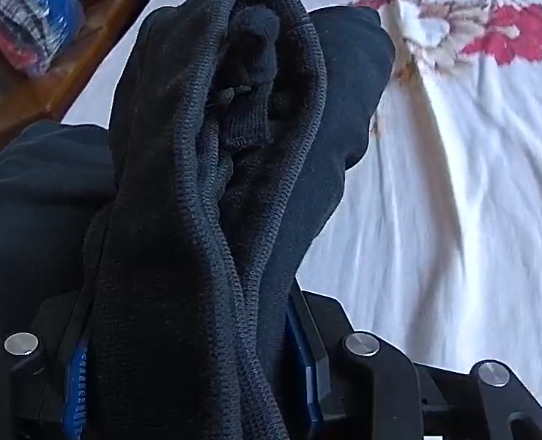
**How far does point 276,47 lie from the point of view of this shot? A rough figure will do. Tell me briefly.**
10 cm, roughly.

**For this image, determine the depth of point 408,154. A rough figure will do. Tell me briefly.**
Close to 32 cm.

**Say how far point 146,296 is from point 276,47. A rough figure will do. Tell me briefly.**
It's about 7 cm.

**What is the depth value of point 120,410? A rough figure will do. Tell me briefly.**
Maybe 7 cm.

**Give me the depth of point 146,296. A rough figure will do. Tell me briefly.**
It's roughly 8 cm from the lens.

